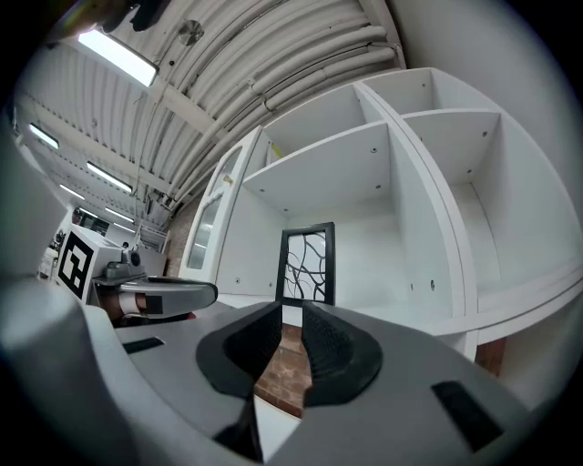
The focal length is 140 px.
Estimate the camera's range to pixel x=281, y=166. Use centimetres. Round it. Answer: 31 cm
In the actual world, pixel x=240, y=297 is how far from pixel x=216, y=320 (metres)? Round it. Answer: 0.25 m
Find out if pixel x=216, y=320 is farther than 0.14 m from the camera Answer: no
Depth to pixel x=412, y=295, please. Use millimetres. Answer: 223 mm
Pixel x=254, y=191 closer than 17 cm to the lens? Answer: no
